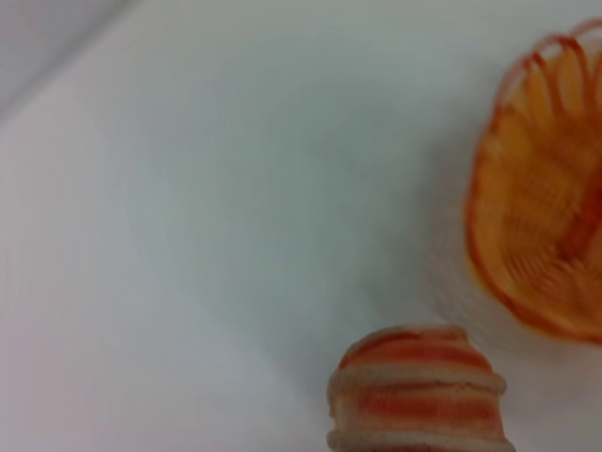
Find the depth of point (551, 24). (Unit: inches)
14.5 inches
What's the distance from my viewpoint to the basket @ (541, 226), in inches?
11.6 inches
Need to know if point (250, 32) is further from the camera than point (491, 249). Reply YES or NO.
YES
Please report the distance between the lens and point (258, 212). (Unit: inches)
12.3 inches
Find the distance between point (580, 212) and the camera. (Unit: inches)
11.7 inches
Where along the depth axis is point (322, 119), counting from the camera, in inches?
13.4 inches
What's the length of the vector from point (258, 212) to the basket @ (541, 226), in inches?
5.8 inches
From the camera, how far is point (288, 231), in inches?
12.1 inches
